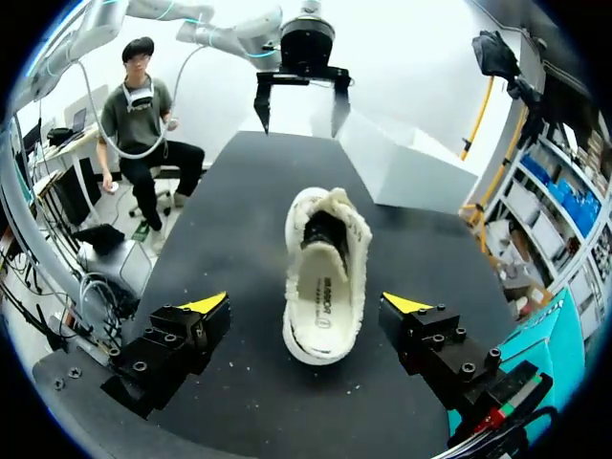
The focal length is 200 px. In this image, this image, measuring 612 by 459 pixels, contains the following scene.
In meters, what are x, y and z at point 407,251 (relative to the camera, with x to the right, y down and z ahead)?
(0.179, 0.045, 0.327)

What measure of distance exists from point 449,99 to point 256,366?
204.6 cm

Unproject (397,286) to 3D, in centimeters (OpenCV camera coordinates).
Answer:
(13.3, 8.8, 26.9)

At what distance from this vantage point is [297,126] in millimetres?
1211

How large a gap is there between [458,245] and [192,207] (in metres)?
0.561

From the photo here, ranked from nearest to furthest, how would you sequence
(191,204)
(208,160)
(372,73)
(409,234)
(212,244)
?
(212,244), (191,204), (409,234), (372,73), (208,160)

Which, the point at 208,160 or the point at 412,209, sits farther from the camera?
the point at 208,160

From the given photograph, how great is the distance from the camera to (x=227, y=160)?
46.5 centimetres

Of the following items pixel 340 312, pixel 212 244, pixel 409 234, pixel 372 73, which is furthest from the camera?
pixel 372 73

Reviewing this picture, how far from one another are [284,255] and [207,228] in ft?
0.430

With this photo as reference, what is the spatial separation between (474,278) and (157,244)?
1.552m

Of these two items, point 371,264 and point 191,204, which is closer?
point 371,264

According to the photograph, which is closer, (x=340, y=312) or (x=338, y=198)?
(x=340, y=312)

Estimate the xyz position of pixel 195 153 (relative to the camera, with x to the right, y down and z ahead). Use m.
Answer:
(-0.698, -0.456, 1.066)

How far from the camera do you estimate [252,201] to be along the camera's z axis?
35.8 cm

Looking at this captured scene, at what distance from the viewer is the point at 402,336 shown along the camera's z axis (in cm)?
7.1

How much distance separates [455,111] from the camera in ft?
4.030

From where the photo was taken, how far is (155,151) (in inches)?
35.73

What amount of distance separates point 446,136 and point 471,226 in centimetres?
100.1

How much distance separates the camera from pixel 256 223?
31.8 centimetres

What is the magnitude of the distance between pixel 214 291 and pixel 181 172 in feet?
4.152

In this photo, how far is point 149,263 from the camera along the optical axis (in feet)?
2.701

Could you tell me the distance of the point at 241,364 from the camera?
6.41 inches
